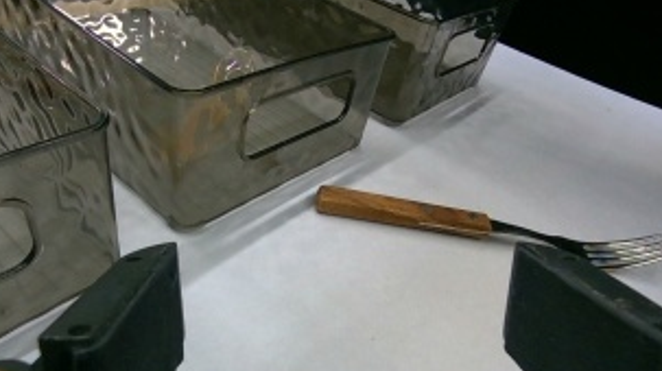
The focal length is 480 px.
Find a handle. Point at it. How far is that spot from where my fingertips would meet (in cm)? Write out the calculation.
Where the fingertips would meet: pixel (348, 269), depth ~ 11.4 cm
Handle: pixel (337, 201), depth ~ 25.9 cm
Forward = object depth - fingertip depth = 25.9 - 11.4 = 14.5 cm
Right of the fingertips ~ 0.7 cm
Down from the fingertips ~ -2.7 cm
Distance = sqrt(forward**2 + right**2 + down**2) = sqrt(14.5**2 + 0.7**2 + (-2.7)**2) = 14.8 cm
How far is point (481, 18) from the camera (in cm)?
35.3
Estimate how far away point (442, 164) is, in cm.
32.6
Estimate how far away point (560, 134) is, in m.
0.396
